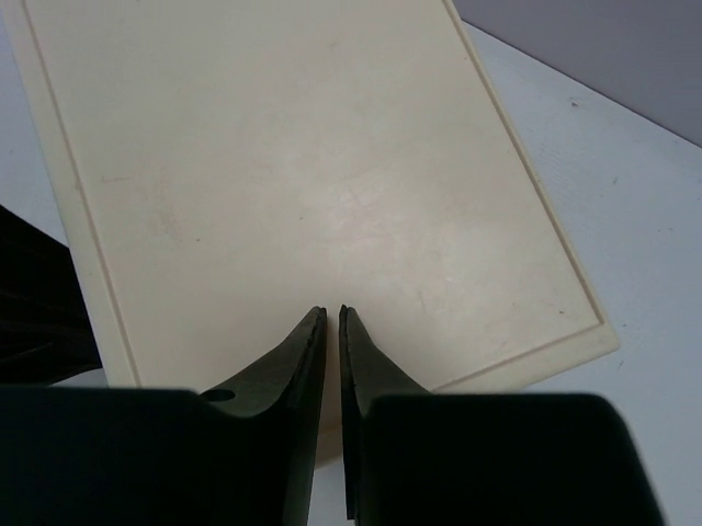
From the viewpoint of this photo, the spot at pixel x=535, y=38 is 39.0 centimetres away.
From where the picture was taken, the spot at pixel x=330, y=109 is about 16.3 centimetres away.
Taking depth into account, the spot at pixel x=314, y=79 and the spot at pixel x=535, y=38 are 32.2 centimetres apart.
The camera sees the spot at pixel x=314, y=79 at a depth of 16.4 centimetres.
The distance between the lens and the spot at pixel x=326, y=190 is 15.9 centimetres.
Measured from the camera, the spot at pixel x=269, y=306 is 15.4 centimetres away.
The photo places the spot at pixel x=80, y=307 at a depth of 16.8 centimetres.
